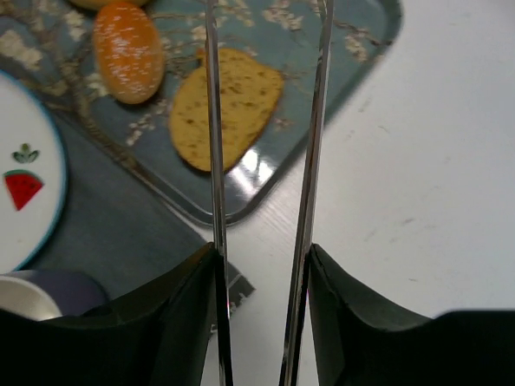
> Tell me whether the round bun at (126, 36) or the tray at (278, 30) is closer to the end effector's fingertips.
the round bun
> Which way is the plate at (33, 178), left or right of the gripper jaws?
left
> What's the remaining forward stroke to the plate at (33, 178) (mm)? A rough figure will do.
approximately 127 millimeters
